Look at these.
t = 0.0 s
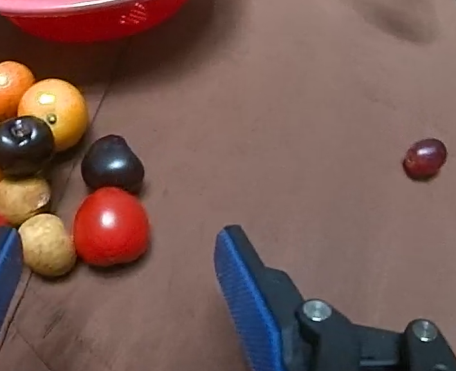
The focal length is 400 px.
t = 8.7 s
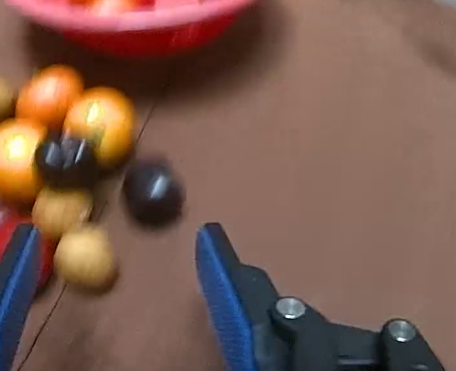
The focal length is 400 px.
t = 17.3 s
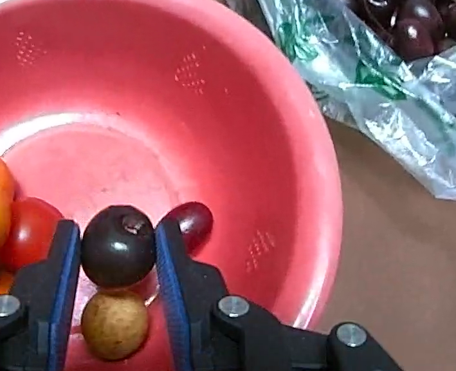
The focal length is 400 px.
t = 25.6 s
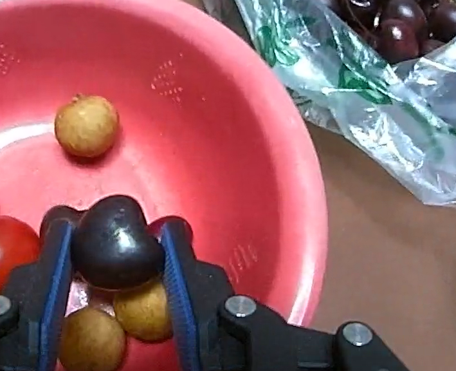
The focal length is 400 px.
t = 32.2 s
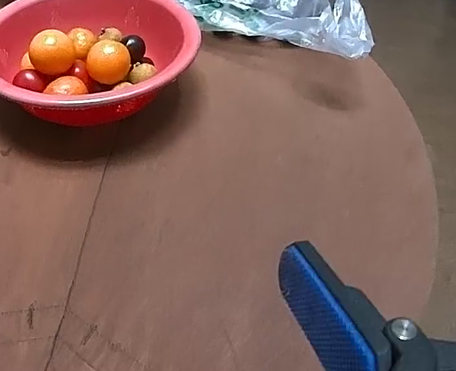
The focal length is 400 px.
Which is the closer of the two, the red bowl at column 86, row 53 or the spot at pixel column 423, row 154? the red bowl at column 86, row 53
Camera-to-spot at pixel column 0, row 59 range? 29.0cm
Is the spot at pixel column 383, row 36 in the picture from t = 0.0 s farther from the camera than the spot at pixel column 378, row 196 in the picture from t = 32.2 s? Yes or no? no
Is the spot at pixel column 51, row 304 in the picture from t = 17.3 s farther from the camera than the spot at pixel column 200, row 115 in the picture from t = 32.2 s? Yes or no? no
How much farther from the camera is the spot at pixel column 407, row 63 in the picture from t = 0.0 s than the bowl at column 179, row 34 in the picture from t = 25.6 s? 11.2cm
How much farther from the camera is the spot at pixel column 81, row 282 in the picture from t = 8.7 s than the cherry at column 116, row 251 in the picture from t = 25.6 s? 4.3cm
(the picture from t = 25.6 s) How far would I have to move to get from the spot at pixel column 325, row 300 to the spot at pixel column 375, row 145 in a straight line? 6.8cm
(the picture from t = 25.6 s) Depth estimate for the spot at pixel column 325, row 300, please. 16.7cm
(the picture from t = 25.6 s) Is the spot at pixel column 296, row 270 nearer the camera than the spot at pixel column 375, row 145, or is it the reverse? the spot at pixel column 296, row 270
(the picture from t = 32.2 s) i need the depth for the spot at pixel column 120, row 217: 26.0cm
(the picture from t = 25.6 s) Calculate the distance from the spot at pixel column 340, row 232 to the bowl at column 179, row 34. 11.4cm
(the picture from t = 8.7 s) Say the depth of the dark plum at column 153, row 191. 16.9cm
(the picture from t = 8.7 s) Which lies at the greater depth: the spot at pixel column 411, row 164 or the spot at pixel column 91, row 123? the spot at pixel column 411, row 164
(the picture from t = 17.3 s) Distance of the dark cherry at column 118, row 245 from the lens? 11.4cm
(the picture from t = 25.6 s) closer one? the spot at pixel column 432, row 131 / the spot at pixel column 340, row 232 the spot at pixel column 432, row 131
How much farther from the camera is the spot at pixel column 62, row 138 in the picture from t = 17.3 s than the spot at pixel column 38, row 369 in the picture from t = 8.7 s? 3.2cm
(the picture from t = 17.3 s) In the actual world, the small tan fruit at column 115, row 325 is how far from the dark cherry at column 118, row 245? 3.6cm
